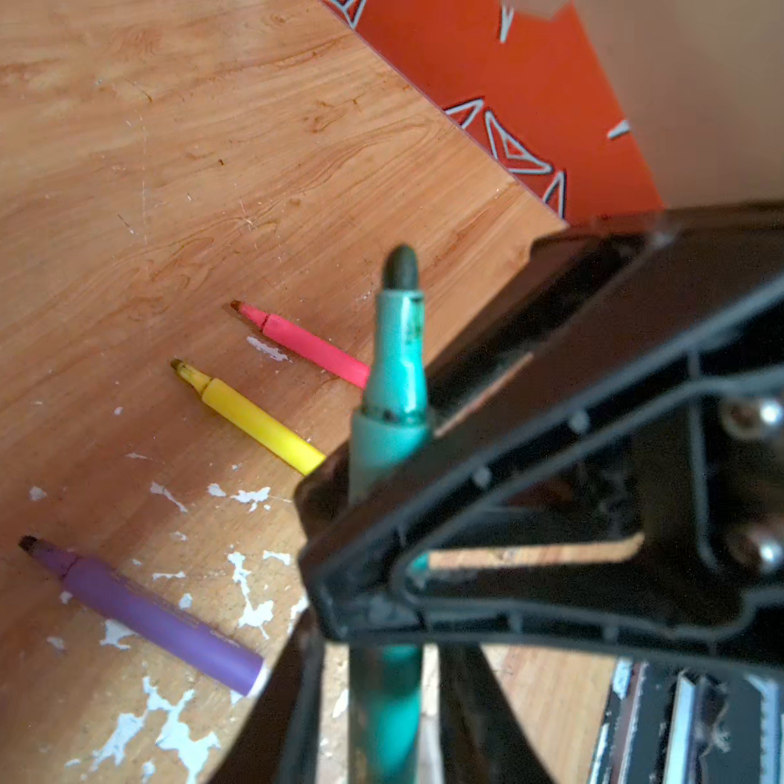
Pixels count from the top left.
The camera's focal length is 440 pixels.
Prompt: Which side of the yellow pen at x=290, y=447 is the inner side, facing the purple pen at x=98, y=586, in the image, left or right?
Response: Left

Prompt: If this picture were rotated 90 degrees clockwise, which of the purple pen at x=98, y=586 or the yellow pen at x=290, y=447 would be further left?
Response: The purple pen

Prompt: Listing them right to left as the camera sees them, which should I name first, the yellow pen at x=290, y=447 or the purple pen at x=98, y=586?
Response: The yellow pen

